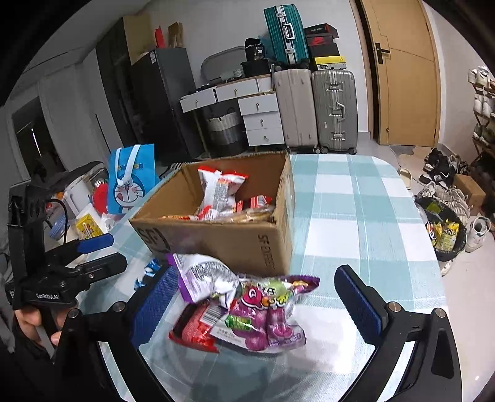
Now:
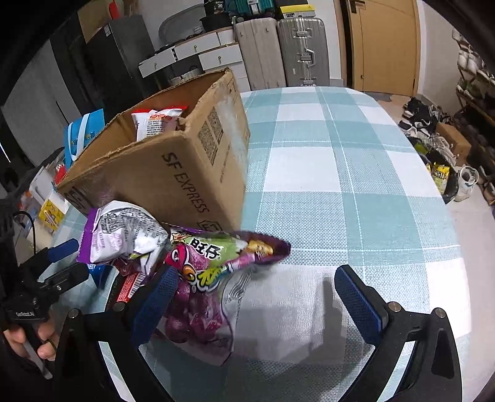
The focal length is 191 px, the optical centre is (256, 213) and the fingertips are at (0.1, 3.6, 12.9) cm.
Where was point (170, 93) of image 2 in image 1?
[234, 161]
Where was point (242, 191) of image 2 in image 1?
[290, 253]
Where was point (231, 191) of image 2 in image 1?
[287, 255]
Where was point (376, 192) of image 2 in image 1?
[385, 258]
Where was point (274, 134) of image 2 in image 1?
[313, 205]
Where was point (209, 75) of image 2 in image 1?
[270, 154]
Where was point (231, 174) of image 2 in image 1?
[288, 242]
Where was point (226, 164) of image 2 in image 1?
[287, 236]
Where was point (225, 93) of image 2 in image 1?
[287, 179]
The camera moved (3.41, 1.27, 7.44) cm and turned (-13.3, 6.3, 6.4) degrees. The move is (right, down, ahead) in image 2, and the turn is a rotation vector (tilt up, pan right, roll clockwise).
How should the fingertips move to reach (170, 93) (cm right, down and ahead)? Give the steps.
In image 1: (234, 161)
Lens distortion: too large to triangulate
Estimated depth ~ 20.1 cm
Right of the camera ~ -11.8 cm
Down from the camera ~ -16.4 cm
Offset = (right, down, depth) - fingertips = (-11.8, -16.4, 20.1) - (0.1, 3.6, 12.9) = (-11.9, -20.0, 7.2) cm
Would the fingertips close on that exact spot? no
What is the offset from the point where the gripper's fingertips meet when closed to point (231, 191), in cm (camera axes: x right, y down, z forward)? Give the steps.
In image 1: (287, 255)
Lens distortion: small
Without the rotation = (287, 255) rotated by (13.3, -6.3, -6.4) degrees = (267, 207)
Parallax in x = 267 - 231 = 36 px
Pixels from centre = 267 - 256 = 11 px
Depth = (focal length * move right - pixels from centre * move ahead) / parallax = (191 * 3.41 - 11 * 7.44) / 36 = (651.31 - 81.84) / 36 = 569.47 / 36 = 15.8 cm
Right of the camera = (x - centre x) * depth / focal length = (231 - 256) * 15.8 / 191 = -2.1 cm
Down from the camera = (y - centre y) * depth / focal length = (191 - 213) * 15.8 / 191 = -1.8 cm
Offset = (right, down, depth) - fingertips = (-2.1, -1.8, 15.8) - (0.1, 3.6, 12.9) = (-2.2, -5.4, 2.9) cm
Would the fingertips close on that exact spot? no
